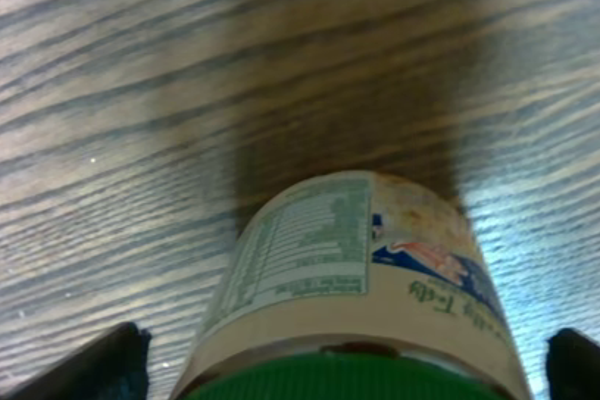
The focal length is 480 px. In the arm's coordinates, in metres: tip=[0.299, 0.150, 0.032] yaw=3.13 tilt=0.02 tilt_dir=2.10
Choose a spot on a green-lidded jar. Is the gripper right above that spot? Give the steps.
Green-lidded jar: at (353, 349)
Spot straight below the gripper: (359, 241)
Error right in the image ≈ -0.001 m
Error up in the image ≈ 0.022 m, after correcting for the viewing angle (in raw pixels, the point is below the landing spot)
Image right, in the arm's axes = (cos(yaw), sin(yaw)) = (cos(3.13), sin(3.13)) = (-1.000, 0.012)
Image up, in the arm's axes = (-sin(yaw), cos(yaw)) = (-0.012, -1.000)
Move = error right × image right + error up × image up = -0.001 × (-1.000, 0.012) + 0.022 × (-0.012, -1.000) = (0.001, -0.022) m
New position = tip + move = (0.299, 0.150) + (0.001, -0.022) = (0.300, 0.128) m
Distance to move = √(0.001² + (-0.022)²) = 0.022 m
Lined up (within 0.02 m)? 0.022 ≥ 0.02, so no
